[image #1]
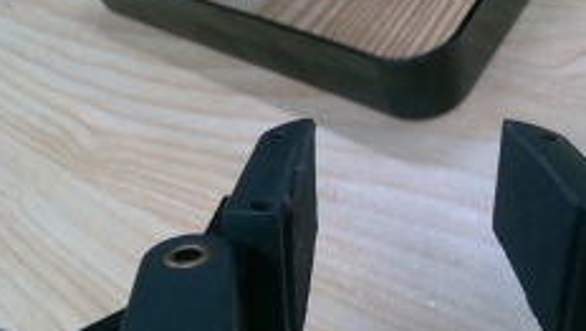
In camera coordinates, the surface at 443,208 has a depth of 15.9 centimetres.
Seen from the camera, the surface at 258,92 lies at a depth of 21.1 centimetres.
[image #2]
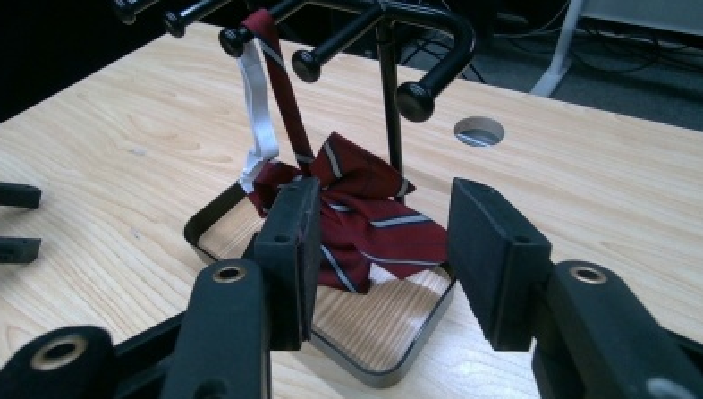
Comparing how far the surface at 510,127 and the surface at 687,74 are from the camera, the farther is the surface at 687,74.
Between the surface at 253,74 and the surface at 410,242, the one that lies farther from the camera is the surface at 410,242.
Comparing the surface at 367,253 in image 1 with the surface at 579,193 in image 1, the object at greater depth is the surface at 367,253 in image 1.
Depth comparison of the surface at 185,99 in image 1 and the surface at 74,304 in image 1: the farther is the surface at 185,99 in image 1.
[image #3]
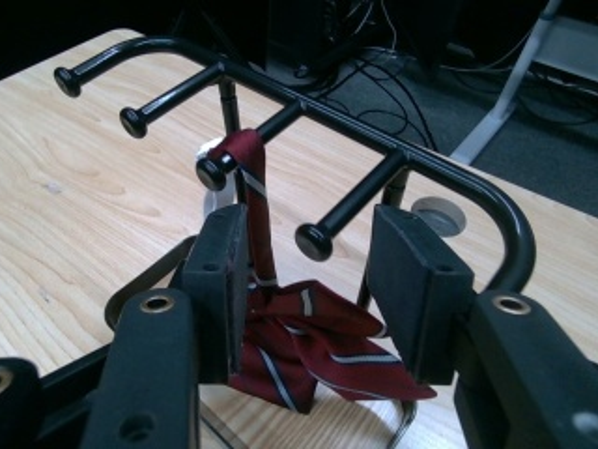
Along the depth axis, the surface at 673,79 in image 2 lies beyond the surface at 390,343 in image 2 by 121.4 centimetres.
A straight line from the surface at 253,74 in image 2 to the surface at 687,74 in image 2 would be 190.2 centimetres long.
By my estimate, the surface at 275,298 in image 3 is 18.9 centimetres from the camera.
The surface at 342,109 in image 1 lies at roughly 19.2 centimetres from the camera.
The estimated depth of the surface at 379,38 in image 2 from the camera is 17.3 centimetres.
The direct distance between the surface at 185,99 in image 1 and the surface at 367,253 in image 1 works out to 10.3 centimetres.
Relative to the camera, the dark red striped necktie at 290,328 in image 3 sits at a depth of 21.6 centimetres.
